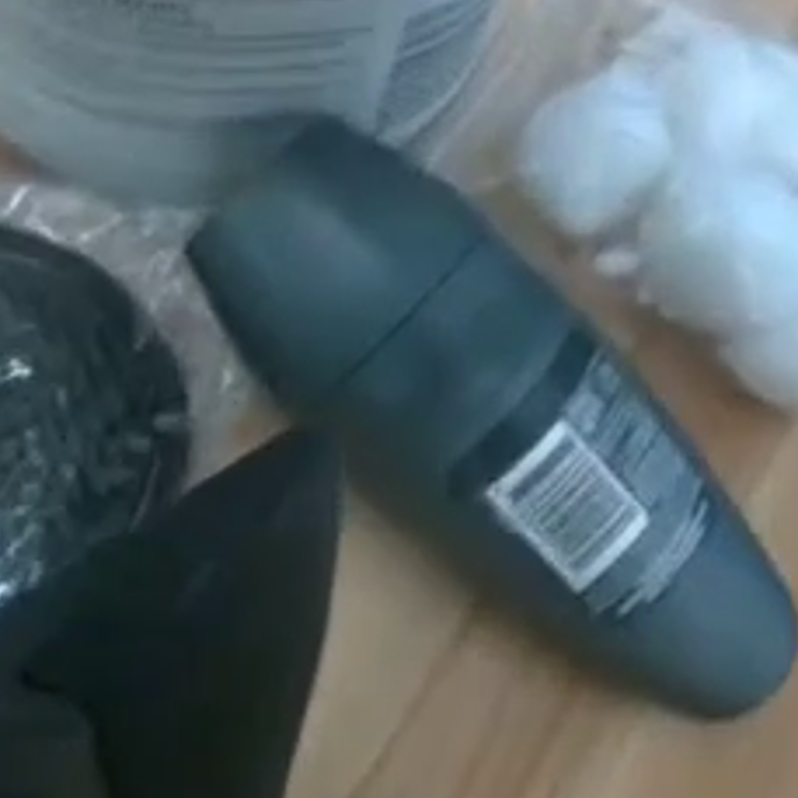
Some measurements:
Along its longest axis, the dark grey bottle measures 11.3cm.
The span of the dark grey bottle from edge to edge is 4.0cm.
